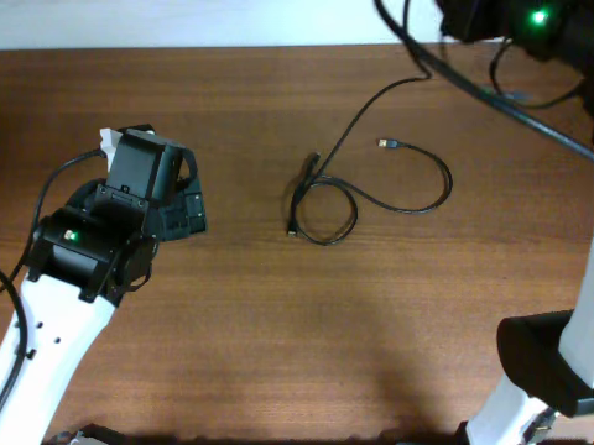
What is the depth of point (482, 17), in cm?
42.7
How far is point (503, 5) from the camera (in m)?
0.421
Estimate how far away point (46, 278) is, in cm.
43.7
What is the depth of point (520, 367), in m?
0.498
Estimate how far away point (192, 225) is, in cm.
65.2
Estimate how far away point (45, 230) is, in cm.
45.1
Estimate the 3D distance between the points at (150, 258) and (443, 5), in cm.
33.0
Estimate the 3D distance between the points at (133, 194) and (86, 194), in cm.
16.3
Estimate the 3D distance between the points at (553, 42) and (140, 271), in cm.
36.7
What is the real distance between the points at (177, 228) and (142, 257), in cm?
15.3
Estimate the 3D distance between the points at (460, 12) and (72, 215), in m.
0.343
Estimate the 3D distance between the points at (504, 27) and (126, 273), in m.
0.350
